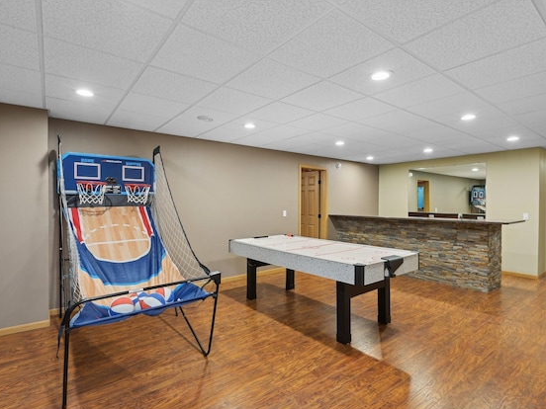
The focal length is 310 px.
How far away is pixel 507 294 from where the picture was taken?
15.2ft

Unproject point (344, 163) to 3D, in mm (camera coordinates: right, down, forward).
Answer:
(1659, -958, 7302)

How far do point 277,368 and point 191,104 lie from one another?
8.58ft

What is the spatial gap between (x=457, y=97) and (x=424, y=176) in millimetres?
8031

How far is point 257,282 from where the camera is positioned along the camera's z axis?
17.3 ft

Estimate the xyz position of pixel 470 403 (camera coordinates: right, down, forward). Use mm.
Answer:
(1311, 1329, 2116)

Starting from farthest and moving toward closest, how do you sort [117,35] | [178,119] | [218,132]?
[218,132] → [178,119] → [117,35]

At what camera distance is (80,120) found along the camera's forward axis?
3.75 meters

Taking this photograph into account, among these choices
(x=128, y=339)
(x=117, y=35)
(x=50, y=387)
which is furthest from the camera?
(x=128, y=339)

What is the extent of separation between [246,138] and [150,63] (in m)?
2.66

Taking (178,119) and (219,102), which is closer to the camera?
(219,102)

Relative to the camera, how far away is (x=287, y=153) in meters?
6.09

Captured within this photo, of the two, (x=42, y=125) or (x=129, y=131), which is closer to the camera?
(x=42, y=125)

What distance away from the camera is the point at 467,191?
12.6 metres

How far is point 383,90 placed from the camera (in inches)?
111

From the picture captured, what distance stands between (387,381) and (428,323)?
56.4 inches

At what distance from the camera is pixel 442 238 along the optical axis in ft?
17.1

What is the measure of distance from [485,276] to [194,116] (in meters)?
4.72

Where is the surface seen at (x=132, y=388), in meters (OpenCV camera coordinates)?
(-1.03, 1.34, 2.22)

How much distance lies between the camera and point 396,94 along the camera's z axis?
9.58 ft

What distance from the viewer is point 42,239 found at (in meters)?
3.25

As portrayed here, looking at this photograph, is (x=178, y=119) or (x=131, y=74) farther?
(x=178, y=119)

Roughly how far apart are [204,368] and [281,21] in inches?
101
